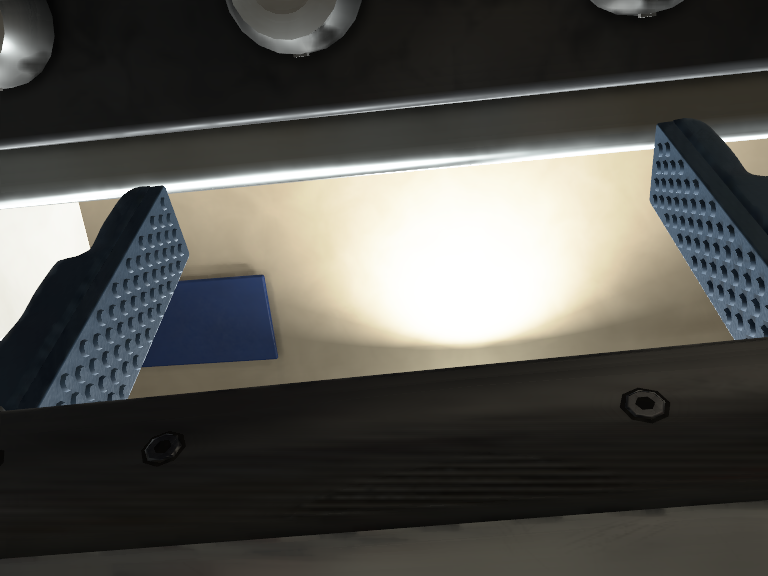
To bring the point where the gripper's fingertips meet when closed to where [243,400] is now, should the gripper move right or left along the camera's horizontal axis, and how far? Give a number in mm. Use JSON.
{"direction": "left", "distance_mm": 21}

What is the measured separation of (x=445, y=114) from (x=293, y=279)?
4.98 meters

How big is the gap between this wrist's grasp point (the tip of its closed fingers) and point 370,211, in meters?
4.92

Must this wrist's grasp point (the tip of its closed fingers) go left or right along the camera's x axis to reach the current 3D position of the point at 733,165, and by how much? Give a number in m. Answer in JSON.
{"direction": "right", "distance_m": 0.061}

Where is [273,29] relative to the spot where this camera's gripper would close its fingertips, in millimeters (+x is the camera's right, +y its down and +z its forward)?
(-52, -87, 132)

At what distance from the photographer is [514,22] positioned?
1.038 ft

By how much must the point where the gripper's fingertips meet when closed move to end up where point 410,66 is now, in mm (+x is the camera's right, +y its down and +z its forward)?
(7, -82, 164)

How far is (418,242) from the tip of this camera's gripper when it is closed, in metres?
4.95

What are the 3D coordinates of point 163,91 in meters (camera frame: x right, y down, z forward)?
(-0.108, -0.096, 0.341)

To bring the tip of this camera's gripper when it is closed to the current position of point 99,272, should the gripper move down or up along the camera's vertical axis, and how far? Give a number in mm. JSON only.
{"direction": "down", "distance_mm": 19}

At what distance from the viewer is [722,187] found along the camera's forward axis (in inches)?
4.96

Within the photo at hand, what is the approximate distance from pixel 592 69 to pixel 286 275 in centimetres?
502.2

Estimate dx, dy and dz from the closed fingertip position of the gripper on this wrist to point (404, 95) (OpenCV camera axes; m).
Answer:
(0.004, -0.069, 0.169)

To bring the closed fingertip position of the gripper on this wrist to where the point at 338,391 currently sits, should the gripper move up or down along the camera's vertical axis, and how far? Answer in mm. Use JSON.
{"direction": "down", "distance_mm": 34}

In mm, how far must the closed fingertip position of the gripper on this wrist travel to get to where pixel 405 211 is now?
4893

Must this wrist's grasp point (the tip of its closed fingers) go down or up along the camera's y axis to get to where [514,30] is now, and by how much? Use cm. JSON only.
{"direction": "up", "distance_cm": 9.5}

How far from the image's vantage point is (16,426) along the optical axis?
81 millimetres

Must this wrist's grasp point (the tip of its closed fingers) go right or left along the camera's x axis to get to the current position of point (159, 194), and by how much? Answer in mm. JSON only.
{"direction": "left", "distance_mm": 56}

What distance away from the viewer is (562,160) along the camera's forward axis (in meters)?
4.80

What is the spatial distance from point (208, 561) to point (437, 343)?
5.32 metres
